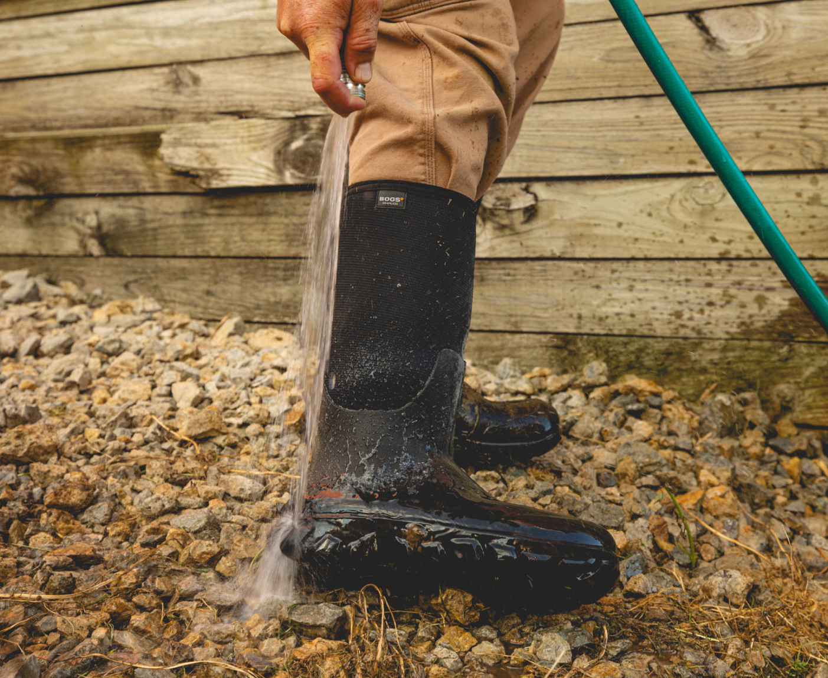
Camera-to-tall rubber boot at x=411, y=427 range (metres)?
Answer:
Roughly 0.819 meters.
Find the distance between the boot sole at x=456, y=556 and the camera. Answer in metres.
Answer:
Roughly 0.773 meters.
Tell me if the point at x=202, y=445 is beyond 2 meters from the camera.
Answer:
No.
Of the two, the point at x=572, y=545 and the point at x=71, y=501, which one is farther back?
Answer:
The point at x=71, y=501.
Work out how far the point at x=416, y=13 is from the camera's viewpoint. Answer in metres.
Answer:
Roughly 0.793 meters.
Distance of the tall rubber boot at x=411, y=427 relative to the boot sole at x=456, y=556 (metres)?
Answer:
Roughly 0.127 meters.
